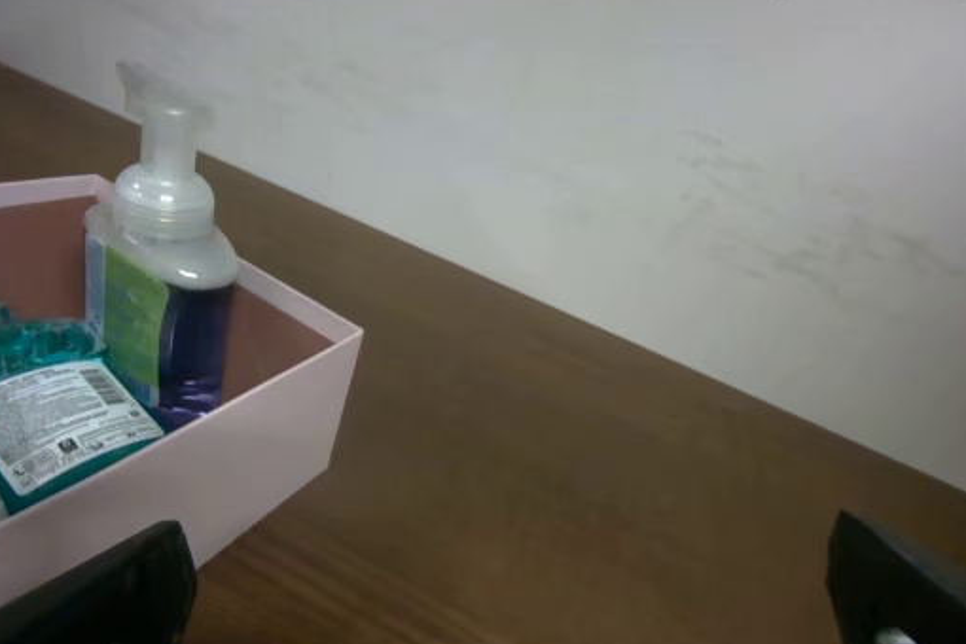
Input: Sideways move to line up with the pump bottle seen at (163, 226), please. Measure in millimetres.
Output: 149 mm to the left
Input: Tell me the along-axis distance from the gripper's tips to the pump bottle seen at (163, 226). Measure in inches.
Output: 7.8 in
